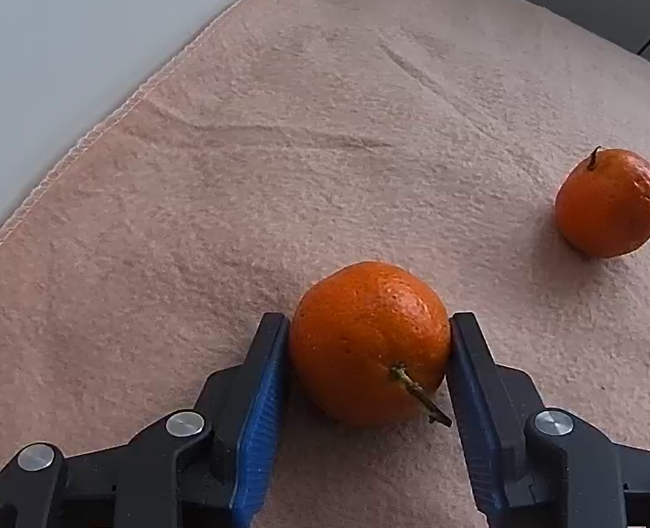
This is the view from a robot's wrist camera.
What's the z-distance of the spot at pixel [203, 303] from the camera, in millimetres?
about 130 millimetres
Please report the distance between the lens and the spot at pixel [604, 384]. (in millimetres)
about 138 millimetres
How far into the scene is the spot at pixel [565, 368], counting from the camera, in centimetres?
about 13.9 centimetres
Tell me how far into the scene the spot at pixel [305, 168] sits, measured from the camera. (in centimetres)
about 16.5 centimetres
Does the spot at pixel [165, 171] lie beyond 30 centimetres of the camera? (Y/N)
N
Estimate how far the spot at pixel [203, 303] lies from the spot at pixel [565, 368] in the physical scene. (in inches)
about 4.2 inches
